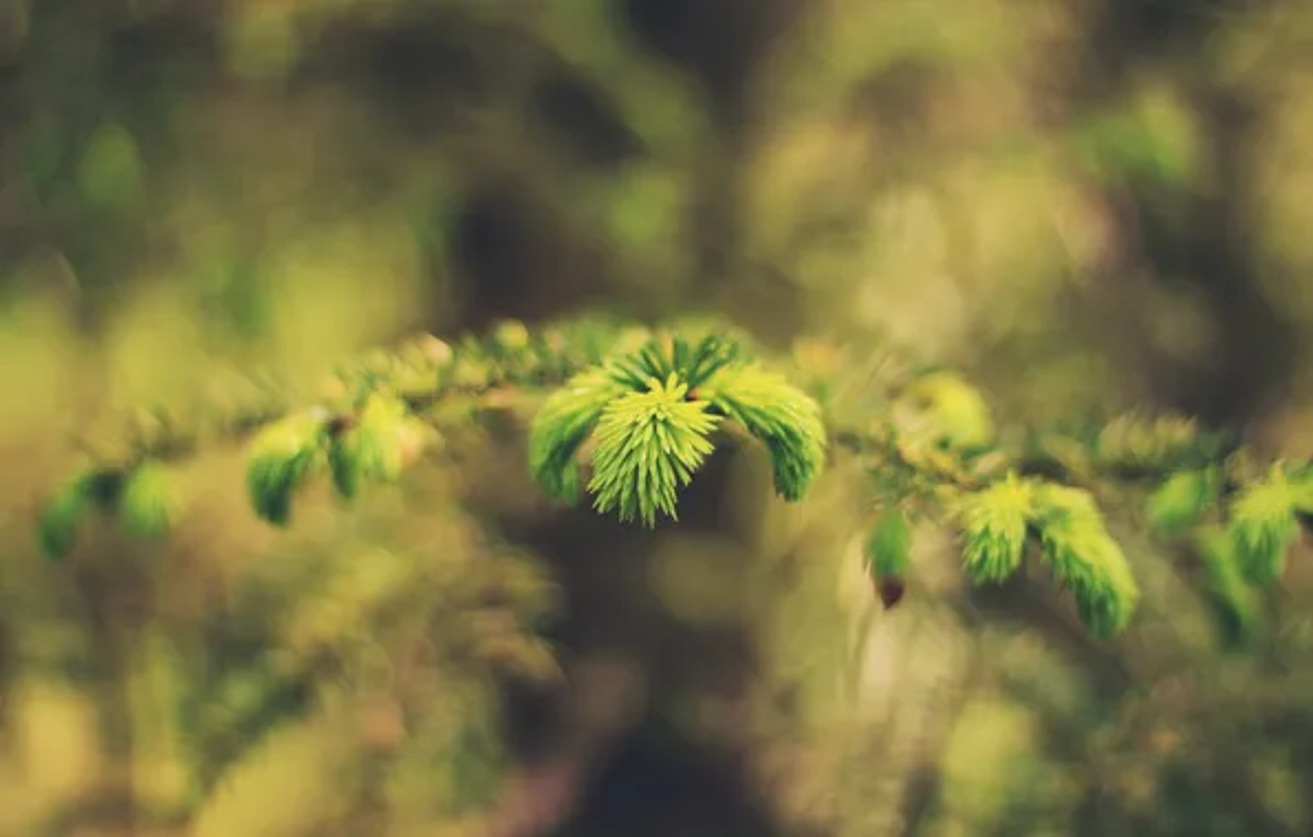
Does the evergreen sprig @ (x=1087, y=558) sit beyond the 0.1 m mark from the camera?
yes
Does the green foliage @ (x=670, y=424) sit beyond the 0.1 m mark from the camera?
yes
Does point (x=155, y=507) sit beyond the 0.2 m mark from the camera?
yes
